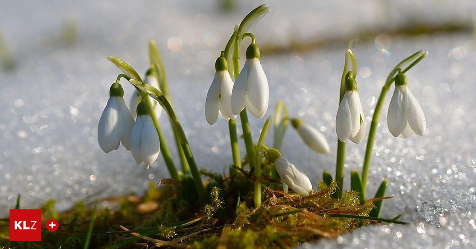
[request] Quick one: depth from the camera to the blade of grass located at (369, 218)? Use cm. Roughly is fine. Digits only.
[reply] 28
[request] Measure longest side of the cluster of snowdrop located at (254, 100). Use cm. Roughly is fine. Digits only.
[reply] 12
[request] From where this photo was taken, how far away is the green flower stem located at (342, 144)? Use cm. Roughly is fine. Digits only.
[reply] 30
